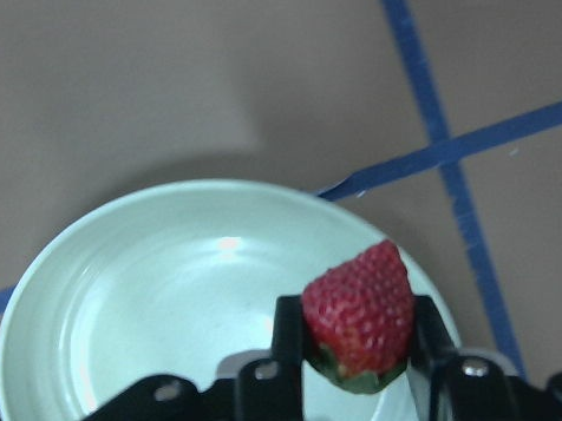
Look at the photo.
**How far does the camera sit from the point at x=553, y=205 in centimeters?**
23.4

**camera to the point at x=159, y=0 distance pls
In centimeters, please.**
21.9

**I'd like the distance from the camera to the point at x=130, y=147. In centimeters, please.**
23.6

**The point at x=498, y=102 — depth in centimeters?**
22.3

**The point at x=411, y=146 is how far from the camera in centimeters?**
23.0

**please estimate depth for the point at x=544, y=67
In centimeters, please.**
21.8

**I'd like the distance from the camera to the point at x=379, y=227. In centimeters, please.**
24.0

